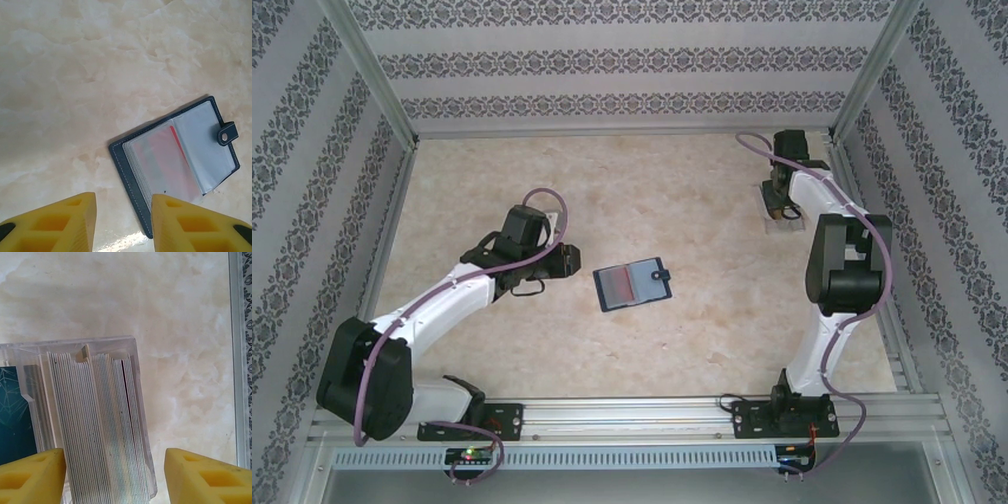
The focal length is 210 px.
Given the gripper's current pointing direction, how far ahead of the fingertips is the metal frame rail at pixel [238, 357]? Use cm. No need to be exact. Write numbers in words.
nineteen centimetres
